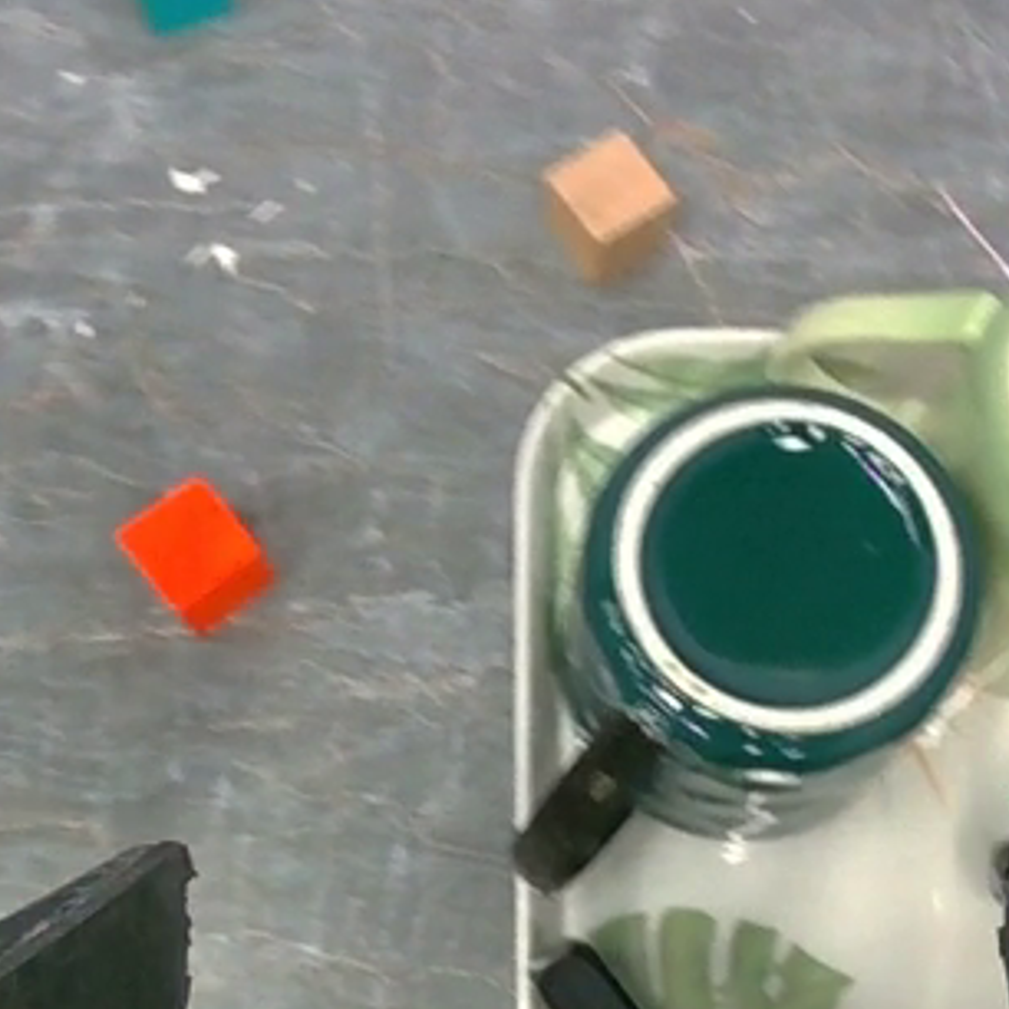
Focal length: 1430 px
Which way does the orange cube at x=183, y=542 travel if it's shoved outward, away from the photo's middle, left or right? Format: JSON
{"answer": "left"}

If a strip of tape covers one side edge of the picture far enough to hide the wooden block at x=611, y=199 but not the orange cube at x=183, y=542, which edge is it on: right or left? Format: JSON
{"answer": "right"}

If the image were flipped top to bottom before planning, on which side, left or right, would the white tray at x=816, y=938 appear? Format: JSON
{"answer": "right"}

